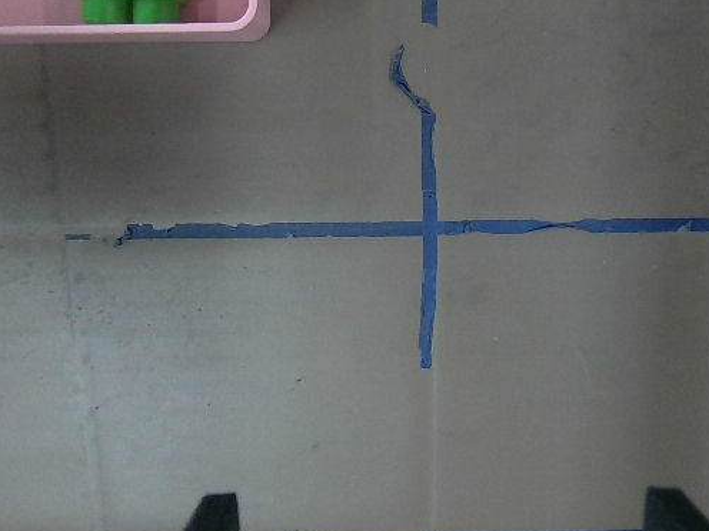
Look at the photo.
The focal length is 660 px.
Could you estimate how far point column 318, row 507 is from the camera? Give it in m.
Depth: 0.502 m.
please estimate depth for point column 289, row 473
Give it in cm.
Approximately 49.7 cm.
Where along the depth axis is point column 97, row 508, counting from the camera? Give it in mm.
The depth is 508 mm.
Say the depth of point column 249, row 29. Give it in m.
0.360 m or so.
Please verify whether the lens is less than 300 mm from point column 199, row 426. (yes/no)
no
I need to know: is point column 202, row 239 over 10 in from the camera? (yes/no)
yes
